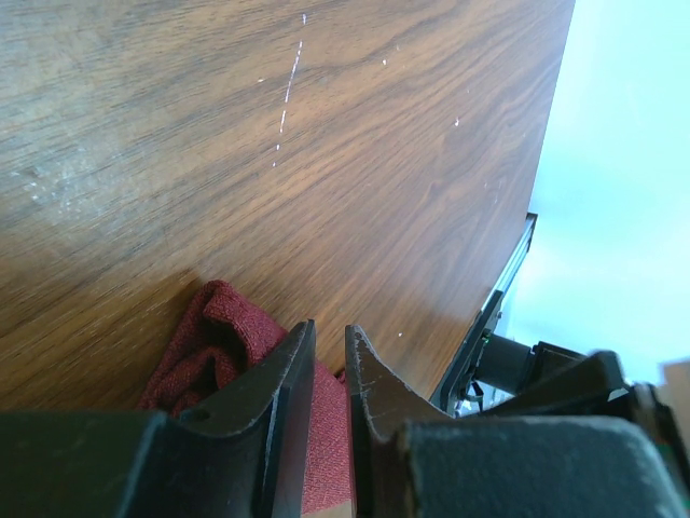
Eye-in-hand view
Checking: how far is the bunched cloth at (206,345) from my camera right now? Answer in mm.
123 mm.

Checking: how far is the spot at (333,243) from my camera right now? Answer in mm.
174 mm.

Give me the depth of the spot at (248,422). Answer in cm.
6.7 cm.

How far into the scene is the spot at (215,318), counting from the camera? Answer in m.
0.119 m.

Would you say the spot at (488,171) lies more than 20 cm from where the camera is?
Yes.

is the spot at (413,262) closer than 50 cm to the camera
Yes.

